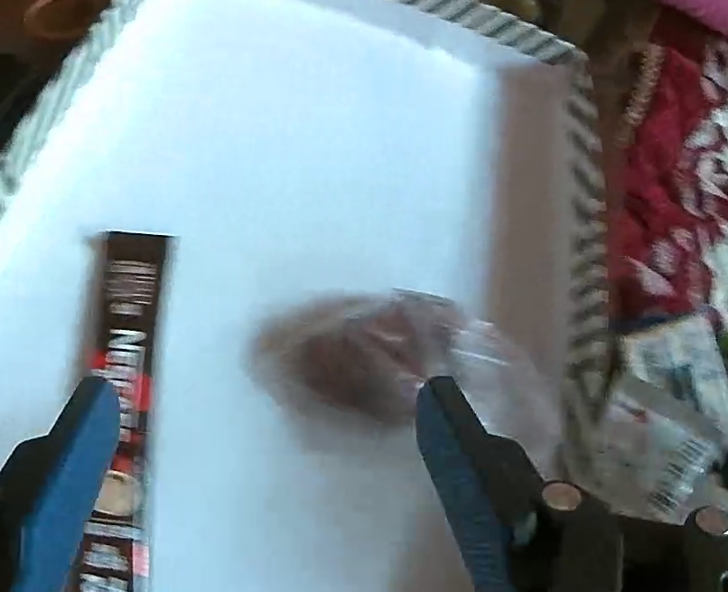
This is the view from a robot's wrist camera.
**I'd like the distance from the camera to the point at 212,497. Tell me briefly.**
About 17.1 cm from the camera.

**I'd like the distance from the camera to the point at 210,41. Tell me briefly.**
About 24.2 cm from the camera.

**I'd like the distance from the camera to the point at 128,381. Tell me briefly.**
About 17.0 cm from the camera.

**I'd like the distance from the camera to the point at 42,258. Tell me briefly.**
About 17.9 cm from the camera.

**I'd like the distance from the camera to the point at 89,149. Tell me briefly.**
About 19.8 cm from the camera.

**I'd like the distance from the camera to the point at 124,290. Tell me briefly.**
About 18.1 cm from the camera.

